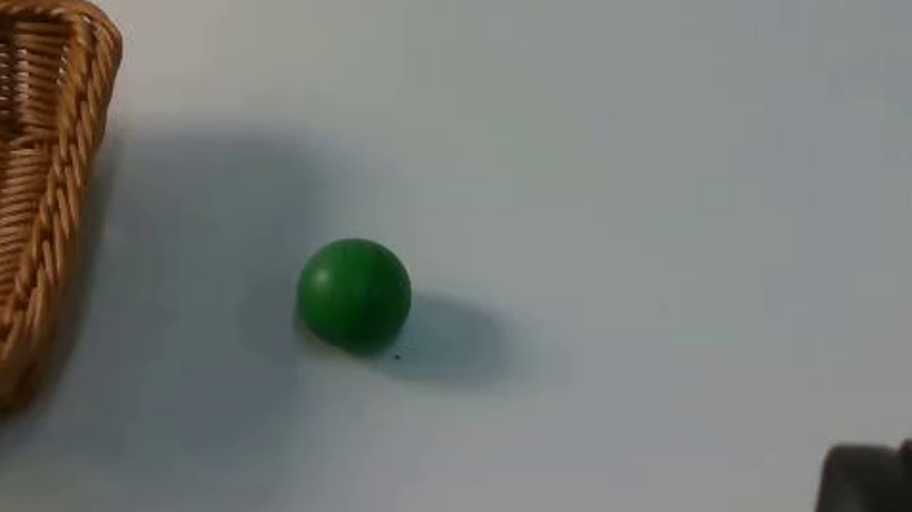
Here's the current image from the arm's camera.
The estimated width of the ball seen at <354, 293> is forty-three millimetres.
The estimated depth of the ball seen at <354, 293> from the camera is four hundred thirty-one millimetres.
